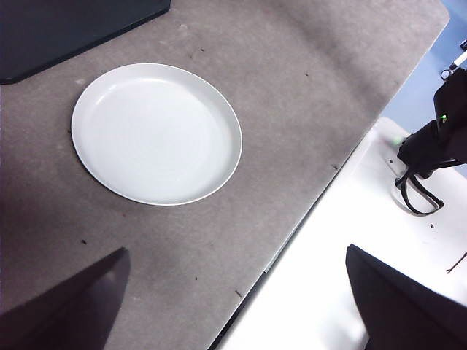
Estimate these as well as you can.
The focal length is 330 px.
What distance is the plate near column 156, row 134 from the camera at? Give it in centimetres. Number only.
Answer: 39
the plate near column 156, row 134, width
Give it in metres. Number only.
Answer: 0.19
